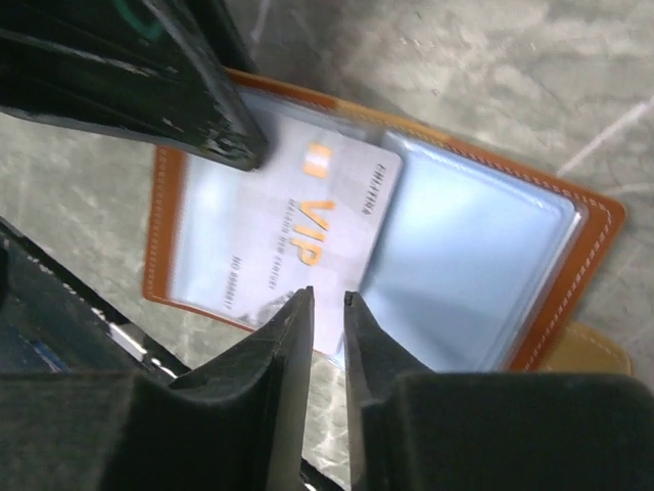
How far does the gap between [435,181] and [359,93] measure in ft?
0.150

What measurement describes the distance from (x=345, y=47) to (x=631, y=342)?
0.456ft

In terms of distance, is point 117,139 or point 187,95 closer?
point 187,95

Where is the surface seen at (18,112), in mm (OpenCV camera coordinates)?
(-87, -38, 127)

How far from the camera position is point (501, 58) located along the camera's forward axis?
0.137 meters

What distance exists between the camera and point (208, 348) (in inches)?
9.19

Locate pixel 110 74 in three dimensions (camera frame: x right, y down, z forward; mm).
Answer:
(-62, -49, 129)

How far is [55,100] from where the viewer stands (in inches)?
5.16

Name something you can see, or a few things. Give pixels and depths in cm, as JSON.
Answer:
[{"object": "silver card", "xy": [301, 220], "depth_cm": 16.4}, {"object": "open card holder", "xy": [480, 261], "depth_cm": 14.6}]

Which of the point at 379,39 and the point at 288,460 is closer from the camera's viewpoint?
the point at 288,460

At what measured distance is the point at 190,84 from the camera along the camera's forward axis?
13.0cm

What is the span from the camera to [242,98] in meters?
0.151

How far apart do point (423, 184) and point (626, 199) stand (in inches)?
2.41

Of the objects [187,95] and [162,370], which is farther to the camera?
[162,370]

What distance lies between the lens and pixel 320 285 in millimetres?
171

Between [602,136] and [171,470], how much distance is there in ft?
0.463

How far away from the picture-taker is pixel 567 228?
0.132m

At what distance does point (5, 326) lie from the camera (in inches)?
12.79
